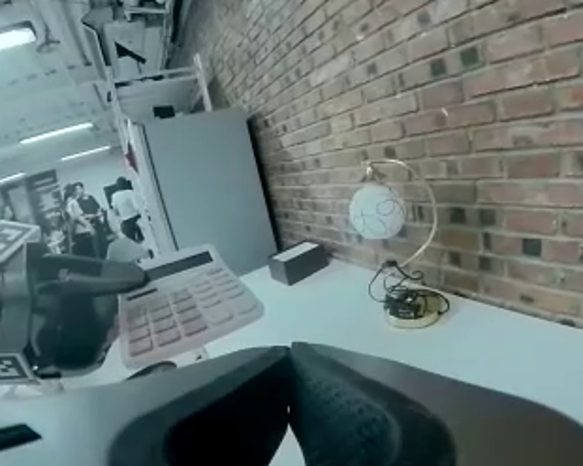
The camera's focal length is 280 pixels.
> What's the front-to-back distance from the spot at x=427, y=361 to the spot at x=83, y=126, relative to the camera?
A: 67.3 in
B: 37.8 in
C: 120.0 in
C
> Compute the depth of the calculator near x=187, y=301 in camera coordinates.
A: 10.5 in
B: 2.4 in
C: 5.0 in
A
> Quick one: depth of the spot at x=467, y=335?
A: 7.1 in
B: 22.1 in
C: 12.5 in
B
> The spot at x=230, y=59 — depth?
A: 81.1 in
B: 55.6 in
B
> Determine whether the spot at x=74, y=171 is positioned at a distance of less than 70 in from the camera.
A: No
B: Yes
A
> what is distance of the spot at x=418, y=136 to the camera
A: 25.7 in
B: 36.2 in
A
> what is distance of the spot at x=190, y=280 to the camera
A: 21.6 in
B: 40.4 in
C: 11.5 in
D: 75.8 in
C
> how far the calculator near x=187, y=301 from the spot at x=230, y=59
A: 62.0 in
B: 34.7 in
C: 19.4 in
A
